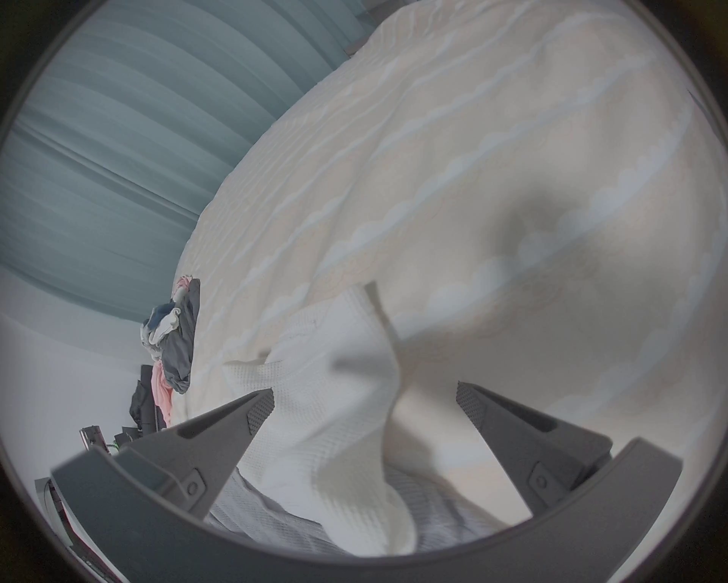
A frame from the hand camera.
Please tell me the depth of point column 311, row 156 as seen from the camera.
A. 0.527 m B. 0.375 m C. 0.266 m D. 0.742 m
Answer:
C.
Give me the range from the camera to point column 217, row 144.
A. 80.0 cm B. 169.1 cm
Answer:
A.
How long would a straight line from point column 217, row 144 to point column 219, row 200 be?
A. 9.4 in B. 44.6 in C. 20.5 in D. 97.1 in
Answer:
C.
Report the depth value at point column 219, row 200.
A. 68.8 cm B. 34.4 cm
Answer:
A.
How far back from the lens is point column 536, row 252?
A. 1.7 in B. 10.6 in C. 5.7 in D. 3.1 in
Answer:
D.
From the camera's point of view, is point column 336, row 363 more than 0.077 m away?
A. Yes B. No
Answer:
A.
